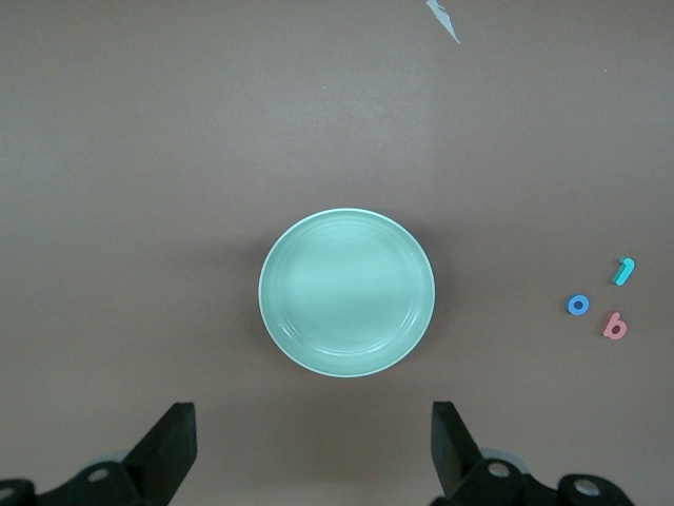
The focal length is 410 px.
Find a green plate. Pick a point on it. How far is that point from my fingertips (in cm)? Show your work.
Where the fingertips would meet: pixel (314, 412), depth ≈ 16.4 cm
Green plate: pixel (348, 290), depth ≈ 47.8 cm
Forward = object depth - fingertip depth = 47.8 - 16.4 = 31.4 cm
Right of the fingertips ≈ 1.9 cm
Down from the fingertips ≈ -2.4 cm
Straight-line distance = sqrt(forward^2 + right^2 + down^2) = sqrt(31.4^2 + 1.9^2 + (-2.4)^2) = 31.5 cm
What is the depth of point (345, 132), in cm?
44.6
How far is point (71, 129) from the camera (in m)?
0.44
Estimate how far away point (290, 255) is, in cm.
46.5
